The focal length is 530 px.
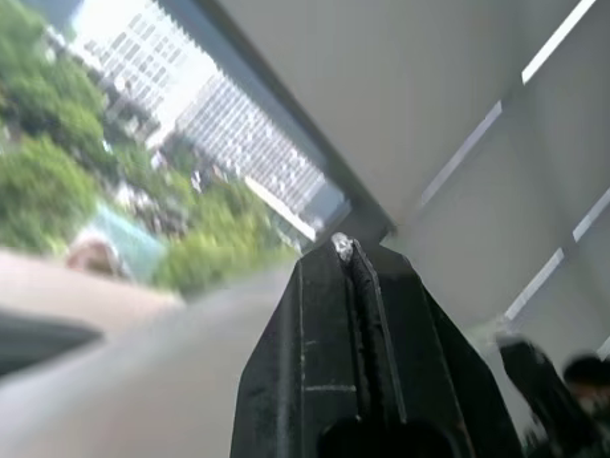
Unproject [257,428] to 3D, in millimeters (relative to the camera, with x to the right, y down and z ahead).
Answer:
(-6, 23, 62)

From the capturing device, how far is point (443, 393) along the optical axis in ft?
0.20

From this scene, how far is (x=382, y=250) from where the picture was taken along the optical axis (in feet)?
0.28

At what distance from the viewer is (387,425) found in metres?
0.06

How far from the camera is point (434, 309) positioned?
0.235ft

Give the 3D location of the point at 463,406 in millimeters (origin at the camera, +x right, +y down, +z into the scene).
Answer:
(18, 21, 61)

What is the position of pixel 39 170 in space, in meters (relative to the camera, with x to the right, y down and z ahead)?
(-0.463, -0.102, 0.897)

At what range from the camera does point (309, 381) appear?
0.06 meters

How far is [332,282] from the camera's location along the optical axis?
0.254 feet

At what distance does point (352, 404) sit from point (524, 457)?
2.0 cm

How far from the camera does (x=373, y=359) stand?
0.07m

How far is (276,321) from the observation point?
0.07 metres

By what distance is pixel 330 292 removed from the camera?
7.5cm
